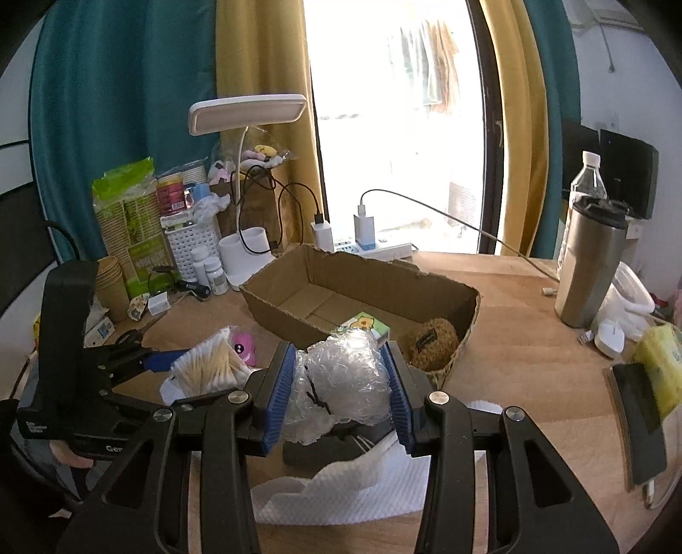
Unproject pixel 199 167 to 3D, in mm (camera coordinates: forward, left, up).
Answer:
(560, 350, 282)

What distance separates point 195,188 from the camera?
0.412 meters

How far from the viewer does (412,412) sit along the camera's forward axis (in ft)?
0.226

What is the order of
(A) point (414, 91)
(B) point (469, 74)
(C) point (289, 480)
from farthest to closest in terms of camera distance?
(A) point (414, 91) → (B) point (469, 74) → (C) point (289, 480)

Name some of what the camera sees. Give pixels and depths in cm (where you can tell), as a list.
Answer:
- brown plush [433,341]: 22.4 cm
- small green-yellow packet [362,326]

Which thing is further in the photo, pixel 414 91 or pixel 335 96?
pixel 335 96

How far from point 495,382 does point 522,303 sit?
15.8 cm

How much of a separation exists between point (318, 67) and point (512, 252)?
168.6 centimetres

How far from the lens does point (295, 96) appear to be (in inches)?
10.75

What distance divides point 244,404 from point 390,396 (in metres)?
0.056

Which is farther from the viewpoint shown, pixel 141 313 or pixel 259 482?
pixel 141 313

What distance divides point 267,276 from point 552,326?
0.398m

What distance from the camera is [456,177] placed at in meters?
1.495

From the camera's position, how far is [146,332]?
13.55 inches

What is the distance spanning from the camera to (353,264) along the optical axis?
0.344m

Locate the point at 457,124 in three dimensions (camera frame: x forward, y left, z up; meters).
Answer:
(1.254, -0.720, 0.924)

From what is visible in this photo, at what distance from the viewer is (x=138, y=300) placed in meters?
0.379

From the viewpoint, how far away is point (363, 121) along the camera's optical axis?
1.643 metres
